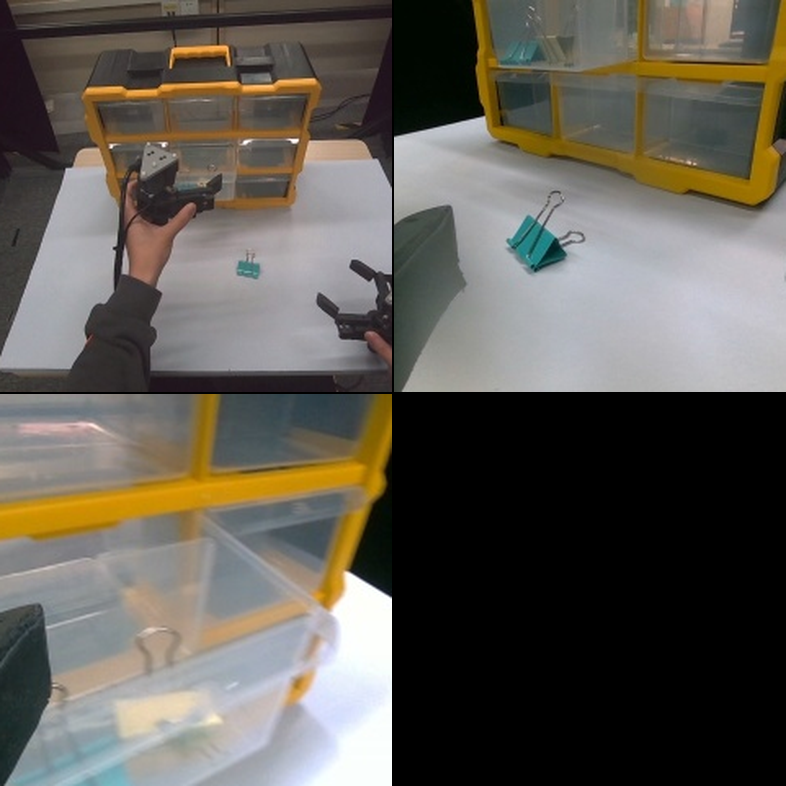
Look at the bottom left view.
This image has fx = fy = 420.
Would you say the point at 151,461 or the point at 289,500 is farther from the camera?
A: the point at 289,500 B: the point at 151,461
A: the point at 289,500

Work out how far the point at 110,437 is from the camera's viewpoint.
A: 93 mm B: 170 mm
B: 170 mm

Who's farther from the camera here, the point at 238,767 or the point at 53,504?
A: the point at 53,504 B: the point at 238,767
B: the point at 238,767

Estimate depth: the point at 280,738.
A: 348 mm B: 190 mm C: 103 mm
A: 348 mm

Range to the point at 367,743?
A: 253 mm B: 496 mm C: 181 mm D: 354 mm
D: 354 mm

